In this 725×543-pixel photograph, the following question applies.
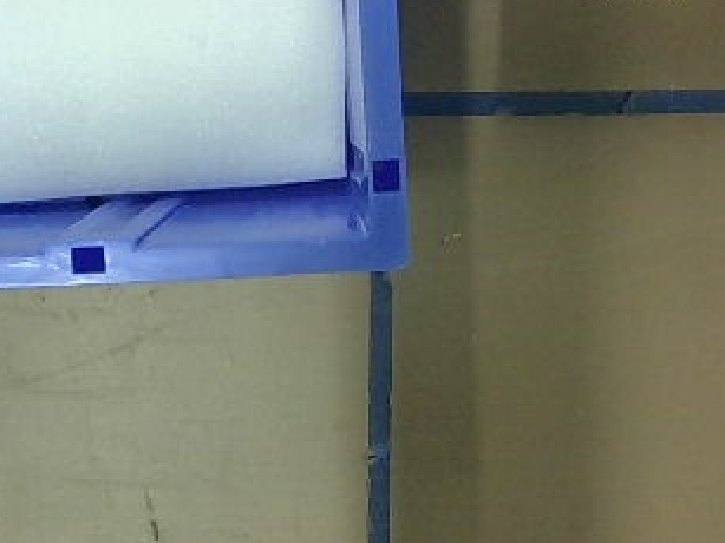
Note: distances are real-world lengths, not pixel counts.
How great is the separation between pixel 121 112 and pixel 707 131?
24.5 cm

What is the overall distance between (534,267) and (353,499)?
13.1cm

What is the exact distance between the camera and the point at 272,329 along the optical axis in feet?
1.577

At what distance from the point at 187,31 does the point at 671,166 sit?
21.2cm

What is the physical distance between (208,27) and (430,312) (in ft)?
0.514

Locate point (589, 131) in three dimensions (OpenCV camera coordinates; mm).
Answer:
(96, -60, 473)

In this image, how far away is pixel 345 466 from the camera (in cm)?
49.1

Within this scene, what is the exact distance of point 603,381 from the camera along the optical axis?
49.0cm

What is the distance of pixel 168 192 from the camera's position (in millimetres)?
436

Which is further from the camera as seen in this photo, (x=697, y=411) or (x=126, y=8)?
(x=697, y=411)

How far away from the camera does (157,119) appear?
427mm

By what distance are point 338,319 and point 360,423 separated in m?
0.048

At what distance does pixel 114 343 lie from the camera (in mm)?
479

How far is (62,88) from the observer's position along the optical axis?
16.65 inches

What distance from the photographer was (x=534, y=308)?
1.587 feet

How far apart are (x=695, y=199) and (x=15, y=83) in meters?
0.288

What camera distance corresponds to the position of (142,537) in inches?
19.42

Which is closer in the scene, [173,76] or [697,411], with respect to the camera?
[173,76]

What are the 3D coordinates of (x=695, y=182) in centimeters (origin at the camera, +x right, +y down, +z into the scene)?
(14.1, -3.8, 47.8)

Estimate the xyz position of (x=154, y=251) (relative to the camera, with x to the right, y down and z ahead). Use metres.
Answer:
(-0.063, -0.006, 0.328)
